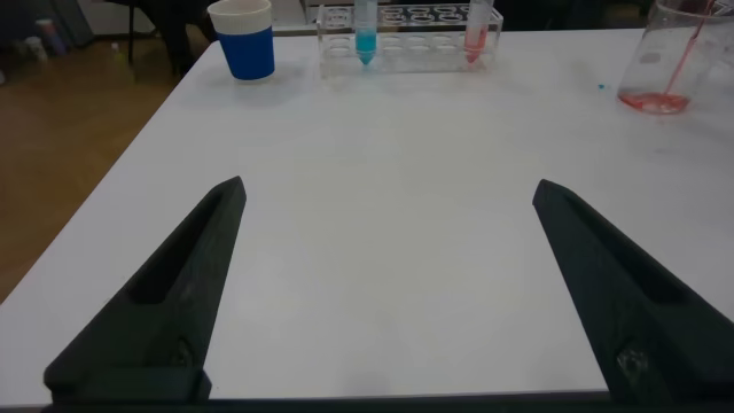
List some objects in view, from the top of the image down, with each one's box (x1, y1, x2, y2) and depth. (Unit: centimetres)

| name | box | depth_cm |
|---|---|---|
| blue and white cup | [208, 0, 274, 80] | 44.0 |
| glass beaker | [618, 0, 734, 114] | 37.1 |
| plastic centrifuge tube | [354, 0, 377, 65] | 47.2 |
| plastic centrifuge tube | [464, 0, 494, 63] | 47.1 |
| clear test tube rack | [317, 3, 503, 79] | 50.3 |

